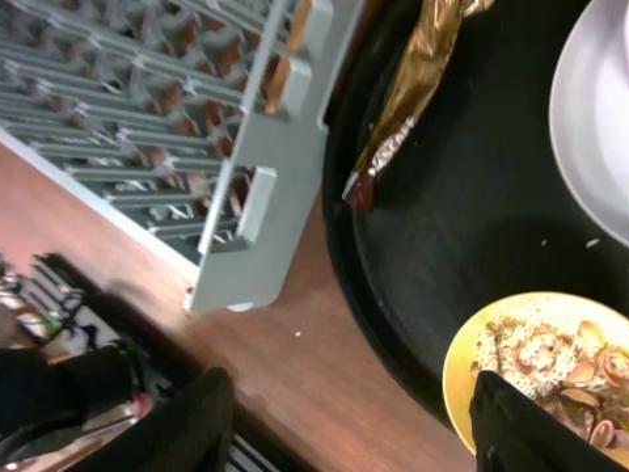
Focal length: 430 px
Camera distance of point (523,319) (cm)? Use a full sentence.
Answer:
The distance from the camera to point (523,319) comes out to 26.1cm.
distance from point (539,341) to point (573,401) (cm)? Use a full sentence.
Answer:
Measured in 3D, the distance from point (539,341) to point (573,401) is 3.8cm.
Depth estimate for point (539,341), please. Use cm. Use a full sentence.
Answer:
Point (539,341) has a depth from the camera of 25.4cm.
